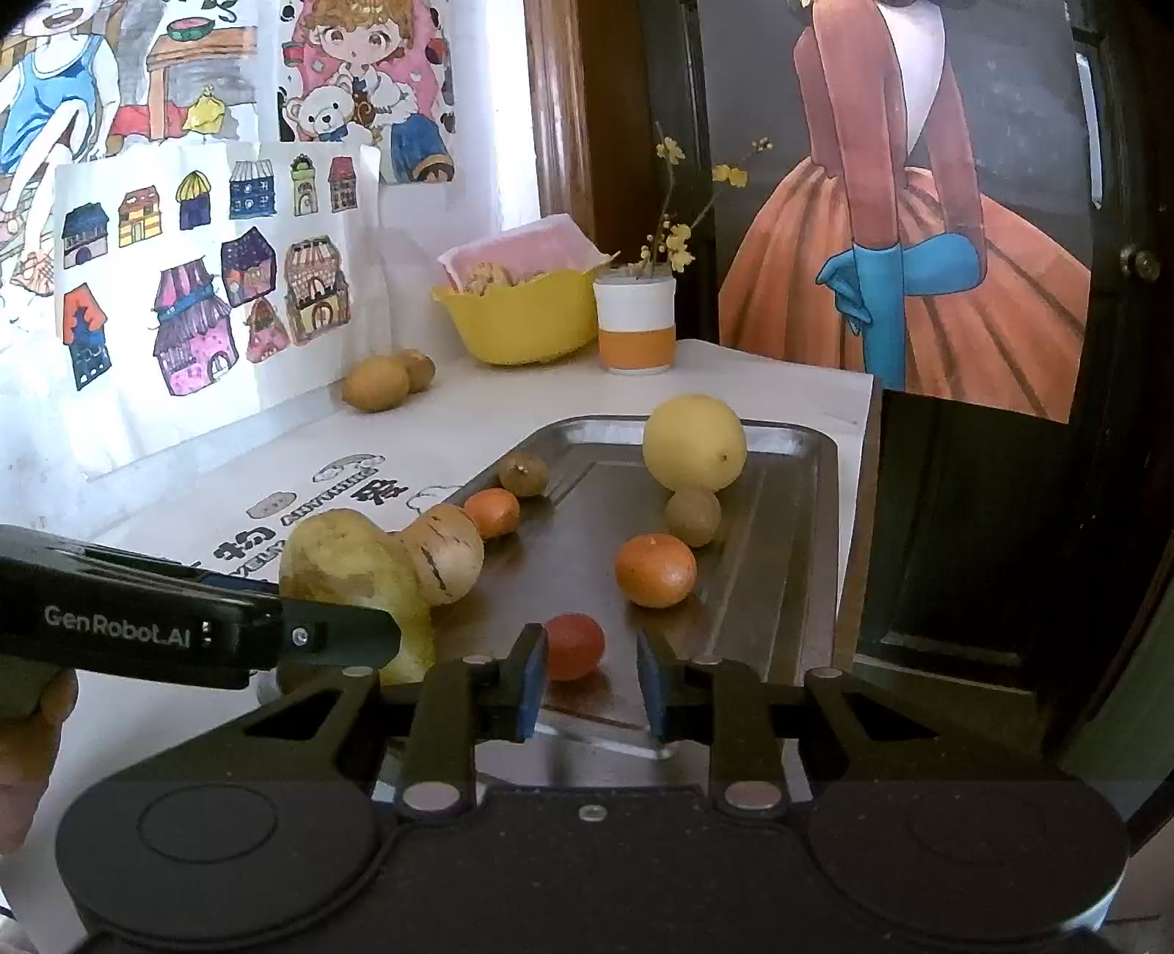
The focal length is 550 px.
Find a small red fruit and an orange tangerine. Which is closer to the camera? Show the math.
Small red fruit: at (573, 646), depth ~ 17.2 cm
Orange tangerine: at (655, 571), depth ~ 20.9 cm
Comparison: 17.2 < 20.9
Closer to the camera: small red fruit
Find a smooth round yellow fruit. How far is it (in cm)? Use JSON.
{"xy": [694, 442], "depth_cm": 27.5}
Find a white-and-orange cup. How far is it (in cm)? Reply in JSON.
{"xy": [635, 331], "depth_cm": 51.5}
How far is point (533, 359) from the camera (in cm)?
57.5
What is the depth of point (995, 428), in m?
0.67
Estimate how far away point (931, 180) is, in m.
0.55
